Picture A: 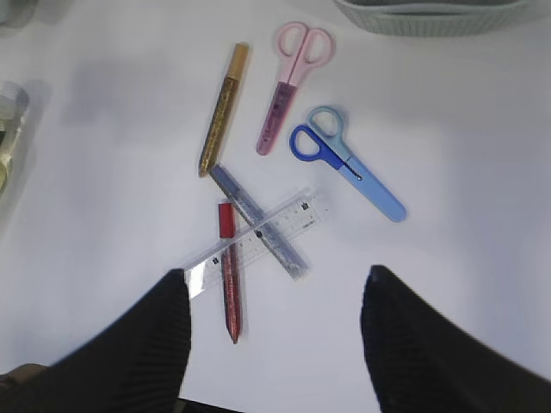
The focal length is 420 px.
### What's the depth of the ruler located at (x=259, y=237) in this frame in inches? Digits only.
15.1

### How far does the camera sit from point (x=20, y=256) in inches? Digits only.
19.1

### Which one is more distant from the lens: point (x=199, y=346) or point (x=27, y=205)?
point (x=27, y=205)

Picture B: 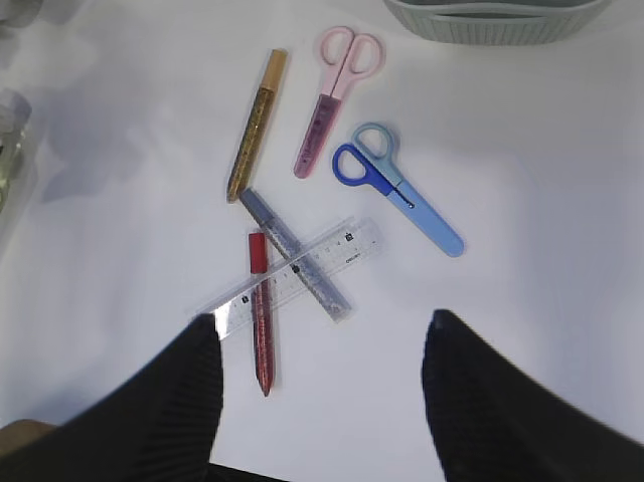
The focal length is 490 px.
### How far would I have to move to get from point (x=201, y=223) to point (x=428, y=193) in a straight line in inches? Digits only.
7.6

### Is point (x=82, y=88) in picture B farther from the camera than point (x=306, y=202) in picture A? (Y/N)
Y

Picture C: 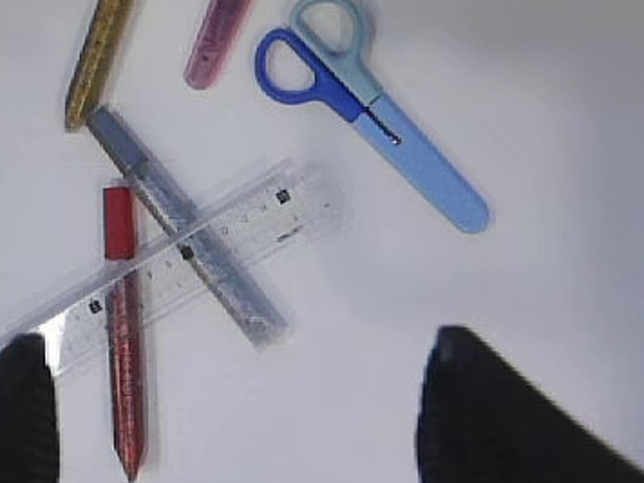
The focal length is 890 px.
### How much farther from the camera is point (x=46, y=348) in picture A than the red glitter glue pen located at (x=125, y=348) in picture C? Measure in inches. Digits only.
3.0

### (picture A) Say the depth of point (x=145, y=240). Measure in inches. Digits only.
17.1

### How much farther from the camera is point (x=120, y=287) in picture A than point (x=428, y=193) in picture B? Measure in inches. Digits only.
2.7

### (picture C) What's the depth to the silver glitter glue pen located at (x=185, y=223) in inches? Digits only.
15.4

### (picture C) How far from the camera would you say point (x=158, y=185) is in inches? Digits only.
15.5

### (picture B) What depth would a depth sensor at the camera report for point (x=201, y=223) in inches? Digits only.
16.9

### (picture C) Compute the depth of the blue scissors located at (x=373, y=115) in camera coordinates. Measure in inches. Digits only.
14.8

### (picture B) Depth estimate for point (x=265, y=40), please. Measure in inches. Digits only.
16.4

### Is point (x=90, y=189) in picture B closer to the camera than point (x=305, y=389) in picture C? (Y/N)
N

